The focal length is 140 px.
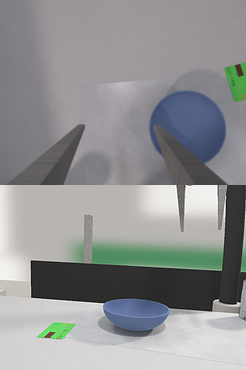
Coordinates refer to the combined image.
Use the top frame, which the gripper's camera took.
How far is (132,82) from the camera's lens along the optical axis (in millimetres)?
359

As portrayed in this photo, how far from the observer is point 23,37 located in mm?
382

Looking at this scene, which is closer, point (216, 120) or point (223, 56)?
point (216, 120)

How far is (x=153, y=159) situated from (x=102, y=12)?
0.392 meters

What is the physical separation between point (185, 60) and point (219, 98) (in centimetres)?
12.1

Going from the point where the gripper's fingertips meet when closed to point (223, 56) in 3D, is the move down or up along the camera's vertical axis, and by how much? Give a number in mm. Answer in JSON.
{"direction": "up", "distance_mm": 118}

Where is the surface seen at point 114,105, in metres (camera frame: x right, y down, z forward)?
(-0.022, 0.032, 0.358)

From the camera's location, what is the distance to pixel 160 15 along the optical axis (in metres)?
0.367

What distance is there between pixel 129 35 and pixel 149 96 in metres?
0.164

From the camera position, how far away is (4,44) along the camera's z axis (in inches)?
15.11

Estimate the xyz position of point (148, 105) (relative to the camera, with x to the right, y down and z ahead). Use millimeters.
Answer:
(62, 32, 354)

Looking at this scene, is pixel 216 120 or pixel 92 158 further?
pixel 92 158

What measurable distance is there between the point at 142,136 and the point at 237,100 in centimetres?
24.2

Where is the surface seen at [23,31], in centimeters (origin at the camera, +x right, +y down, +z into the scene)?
(-26.5, -16.2, 38.3)

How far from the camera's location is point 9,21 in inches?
15.24

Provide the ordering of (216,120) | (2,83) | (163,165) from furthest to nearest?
(2,83), (163,165), (216,120)

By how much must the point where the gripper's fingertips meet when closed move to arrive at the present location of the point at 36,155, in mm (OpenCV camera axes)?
(-213, 128, 229)

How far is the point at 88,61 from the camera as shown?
36.9cm

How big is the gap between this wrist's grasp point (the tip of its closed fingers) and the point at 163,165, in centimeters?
27.4

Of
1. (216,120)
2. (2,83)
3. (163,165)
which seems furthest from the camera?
(2,83)

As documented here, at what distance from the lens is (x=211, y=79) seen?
35.0 centimetres

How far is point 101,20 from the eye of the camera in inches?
14.73

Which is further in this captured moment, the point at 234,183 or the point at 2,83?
the point at 2,83

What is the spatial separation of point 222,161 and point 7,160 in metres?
0.524

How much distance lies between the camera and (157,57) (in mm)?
361

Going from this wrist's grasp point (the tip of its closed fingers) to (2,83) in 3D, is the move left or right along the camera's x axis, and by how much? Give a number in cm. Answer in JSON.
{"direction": "left", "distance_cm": 31.3}

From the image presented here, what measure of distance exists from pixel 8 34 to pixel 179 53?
452 millimetres
